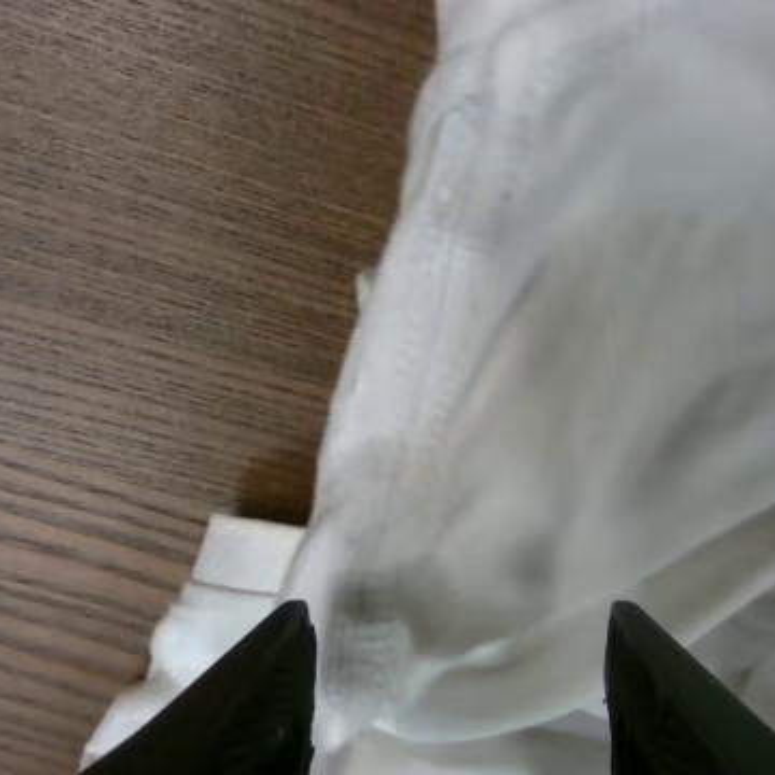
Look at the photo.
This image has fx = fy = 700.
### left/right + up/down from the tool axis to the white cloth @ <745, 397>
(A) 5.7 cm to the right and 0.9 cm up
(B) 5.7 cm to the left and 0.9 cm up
A

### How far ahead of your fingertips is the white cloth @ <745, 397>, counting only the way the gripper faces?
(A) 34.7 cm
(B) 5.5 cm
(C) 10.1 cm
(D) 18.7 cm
B

